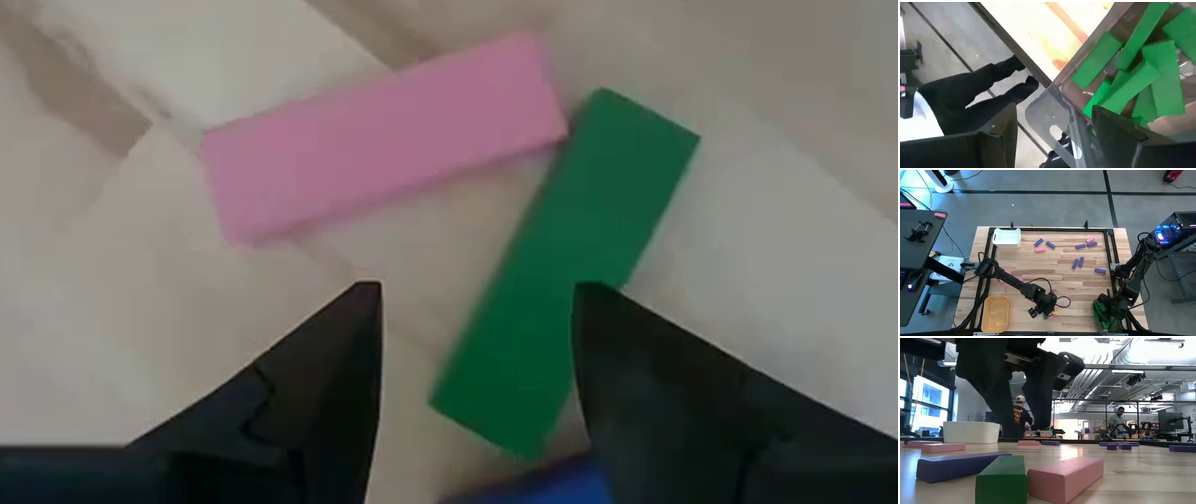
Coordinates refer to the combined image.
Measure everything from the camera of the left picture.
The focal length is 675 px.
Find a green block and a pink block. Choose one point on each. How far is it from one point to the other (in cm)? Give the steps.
Green block: pixel (571, 268), depth ≈ 13.7 cm
Pink block: pixel (376, 133), depth ≈ 14.0 cm
Difference in the image plane ≈ 4.8 cm
Depth difference = 14.0 - 13.7 = 0.3 cm
Straight-line distance = √(difference in the image plane² + depth difference²) = √(4.8² + 0.3²) = 4.8 cm
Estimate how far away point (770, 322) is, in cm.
14.8
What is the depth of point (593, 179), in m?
0.14
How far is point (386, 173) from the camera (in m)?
0.14
